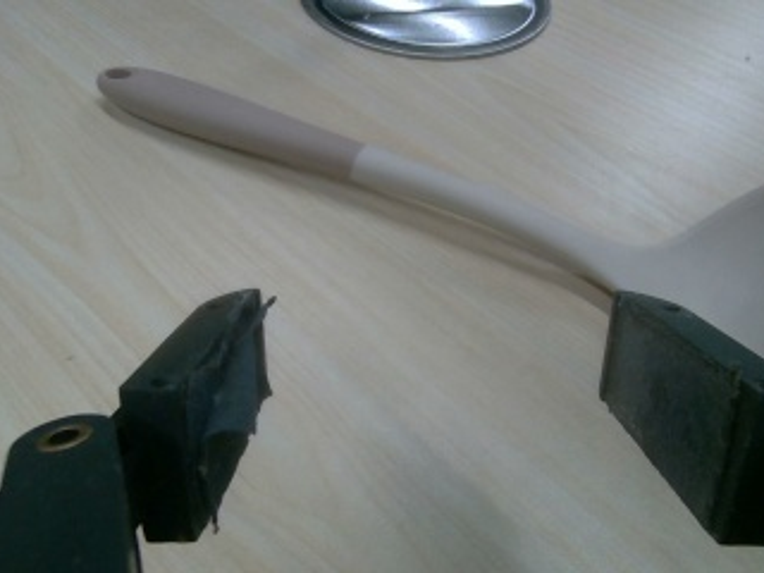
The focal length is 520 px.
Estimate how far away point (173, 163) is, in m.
0.211
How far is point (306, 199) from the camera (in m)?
0.204
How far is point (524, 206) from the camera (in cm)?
19.4
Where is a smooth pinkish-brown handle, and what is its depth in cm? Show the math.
Position in the image: (192, 108)
Opposite edges: (220, 143), (235, 95)
Span in pixels = sqrt((235 - 220)^2 + (143 - 95)^2) = 50 px
Real span: about 2.1 cm
Depth = focal length * real span / span in pixels = 520 * 2.1 / 50 = 21.8 cm
